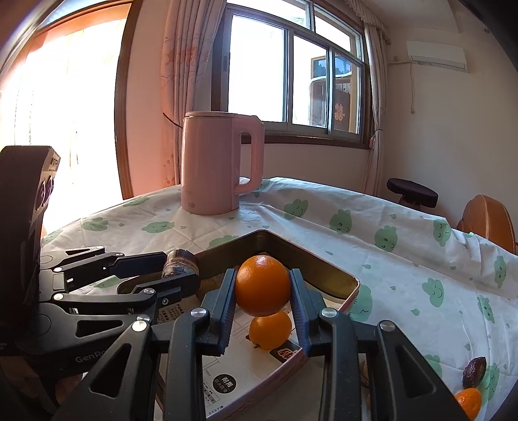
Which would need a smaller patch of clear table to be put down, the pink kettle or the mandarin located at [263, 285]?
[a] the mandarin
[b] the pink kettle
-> [a]
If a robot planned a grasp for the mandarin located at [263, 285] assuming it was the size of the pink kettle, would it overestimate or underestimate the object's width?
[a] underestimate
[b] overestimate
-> [b]
